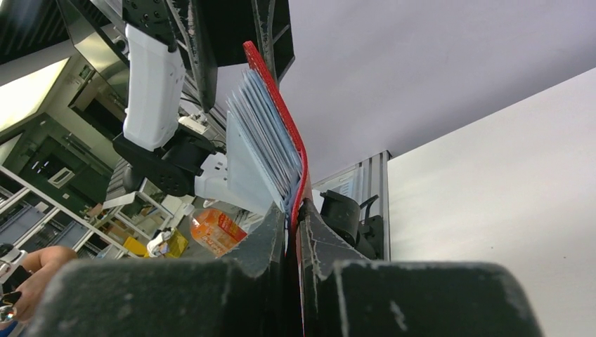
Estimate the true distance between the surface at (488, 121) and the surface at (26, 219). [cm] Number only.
364
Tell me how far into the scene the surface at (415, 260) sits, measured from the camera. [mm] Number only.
474
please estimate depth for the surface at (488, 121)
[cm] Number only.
58
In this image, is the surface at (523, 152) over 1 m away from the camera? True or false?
false
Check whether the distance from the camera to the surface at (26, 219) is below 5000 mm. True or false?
true
